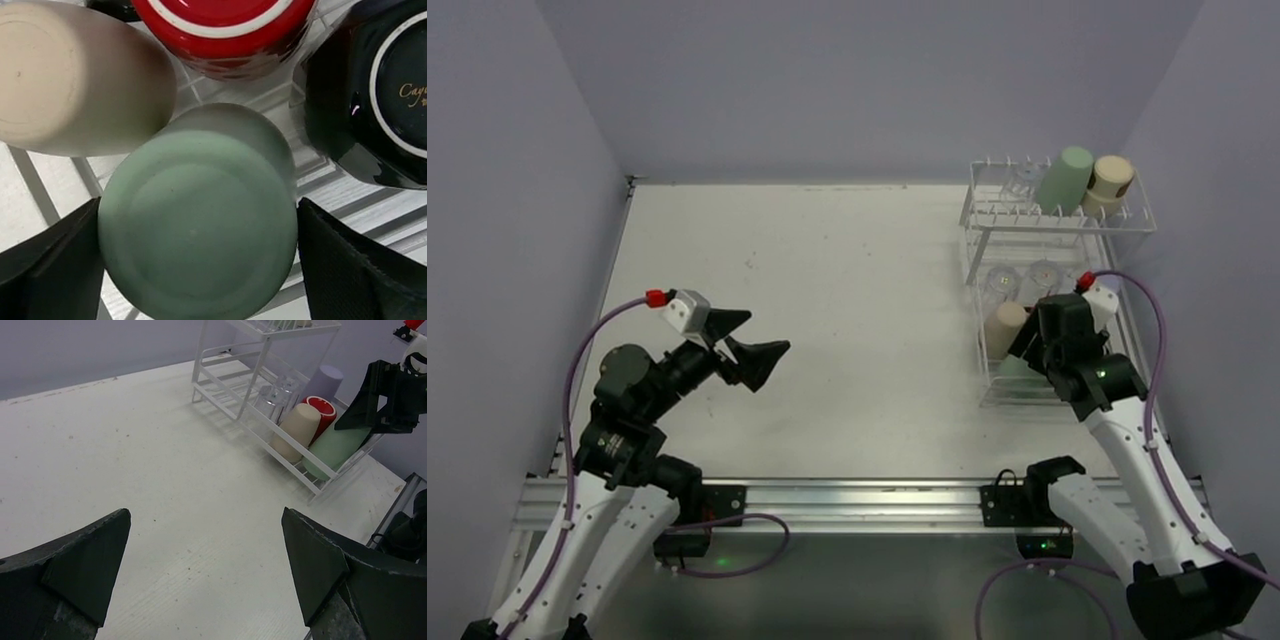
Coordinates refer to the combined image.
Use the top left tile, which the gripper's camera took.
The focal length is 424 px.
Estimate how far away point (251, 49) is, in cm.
16.5
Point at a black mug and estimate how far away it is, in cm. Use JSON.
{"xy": [418, 85], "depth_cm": 12.8}
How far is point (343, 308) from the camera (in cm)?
9.6
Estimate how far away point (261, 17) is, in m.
0.159
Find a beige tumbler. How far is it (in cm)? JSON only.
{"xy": [62, 76], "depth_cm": 15.3}
